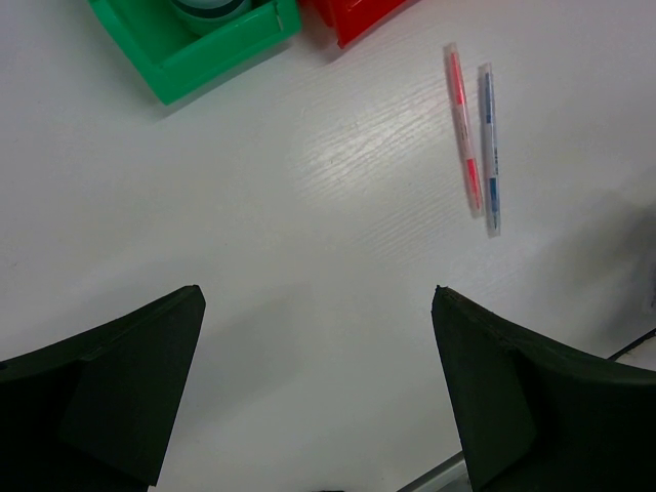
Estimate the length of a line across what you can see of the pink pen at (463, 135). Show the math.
Real size ≈ 15.3 cm
Edges: (449, 44), (477, 215)
Size in the image = sqrt((477 - 449)^2 + (215 - 44)^2) = 173 px
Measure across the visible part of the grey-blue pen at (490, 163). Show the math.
Real size ≈ 15.4 cm
Edges: (485, 64), (494, 235)
Size in the image = sqrt((494 - 485)^2 + (235 - 64)^2) = 171 px
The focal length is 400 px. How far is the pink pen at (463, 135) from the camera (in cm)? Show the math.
Distance = focal length * real size / size in the image = 400 * 15.3 / 173 = 35.4 cm
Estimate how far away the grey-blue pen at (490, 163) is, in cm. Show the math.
Distance = focal length * real size / size in the image = 400 * 15.4 / 171 = 36.0 cm
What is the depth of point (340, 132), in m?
0.342
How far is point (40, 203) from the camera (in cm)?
31.2
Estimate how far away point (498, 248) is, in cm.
37.3
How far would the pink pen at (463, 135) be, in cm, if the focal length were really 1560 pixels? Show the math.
Distance = focal length * real size / size in the image = 1560 * 15.3 / 173 = 138.0 cm
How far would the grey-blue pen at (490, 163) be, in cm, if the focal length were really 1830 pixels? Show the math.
Distance = focal length * real size / size in the image = 1830 * 15.4 / 171 = 164.8 cm
